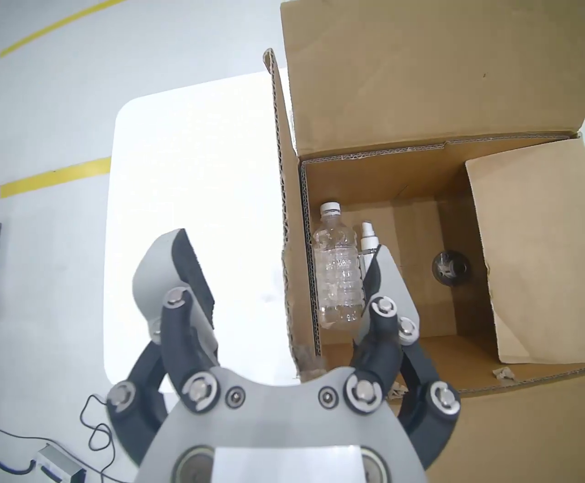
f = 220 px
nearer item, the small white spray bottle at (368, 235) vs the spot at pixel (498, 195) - The spot at pixel (498, 195)
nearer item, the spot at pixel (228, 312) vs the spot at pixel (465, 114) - The spot at pixel (465, 114)
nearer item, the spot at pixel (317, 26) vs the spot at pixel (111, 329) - The spot at pixel (317, 26)
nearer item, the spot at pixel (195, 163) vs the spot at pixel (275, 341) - The spot at pixel (275, 341)
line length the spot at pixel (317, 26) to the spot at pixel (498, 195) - 237 mm
